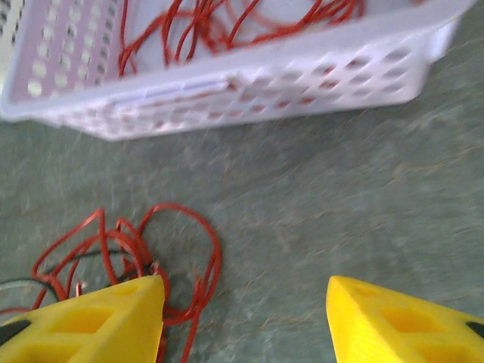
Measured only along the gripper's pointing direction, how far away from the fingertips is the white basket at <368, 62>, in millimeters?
62 millimeters

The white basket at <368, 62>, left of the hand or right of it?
right

